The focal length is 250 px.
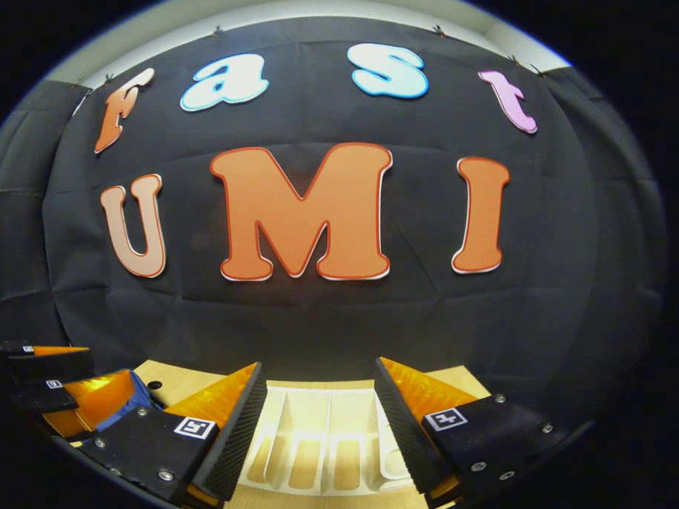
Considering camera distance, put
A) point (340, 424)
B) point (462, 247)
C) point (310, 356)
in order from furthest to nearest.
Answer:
point (310, 356), point (462, 247), point (340, 424)

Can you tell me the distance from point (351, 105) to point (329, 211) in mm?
259

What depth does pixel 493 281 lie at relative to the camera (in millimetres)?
503

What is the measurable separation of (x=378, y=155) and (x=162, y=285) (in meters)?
0.612

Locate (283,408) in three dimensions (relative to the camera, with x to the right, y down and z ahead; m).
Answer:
(-0.091, 0.315, 0.338)

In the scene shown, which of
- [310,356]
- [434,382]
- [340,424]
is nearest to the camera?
[434,382]

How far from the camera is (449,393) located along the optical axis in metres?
0.089

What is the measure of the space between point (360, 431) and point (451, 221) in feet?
1.703

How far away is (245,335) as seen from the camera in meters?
0.526

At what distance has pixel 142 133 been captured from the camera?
0.367 meters

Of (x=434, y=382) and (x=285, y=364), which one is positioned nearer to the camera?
(x=434, y=382)

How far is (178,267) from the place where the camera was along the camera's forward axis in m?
0.467

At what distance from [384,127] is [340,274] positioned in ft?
1.146

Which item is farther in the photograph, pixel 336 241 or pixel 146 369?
pixel 146 369

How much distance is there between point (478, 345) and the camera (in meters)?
0.563

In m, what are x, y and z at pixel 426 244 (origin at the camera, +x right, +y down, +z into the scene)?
(0.179, -0.025, 0.465)

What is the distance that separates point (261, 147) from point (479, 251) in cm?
52.2

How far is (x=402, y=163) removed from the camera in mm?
422

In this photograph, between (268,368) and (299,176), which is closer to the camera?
(299,176)

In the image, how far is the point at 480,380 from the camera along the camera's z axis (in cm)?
61.7

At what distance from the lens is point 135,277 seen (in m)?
0.477

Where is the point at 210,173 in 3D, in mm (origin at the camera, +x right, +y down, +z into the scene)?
(-259, -194, 413)

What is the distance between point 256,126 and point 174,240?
341 millimetres
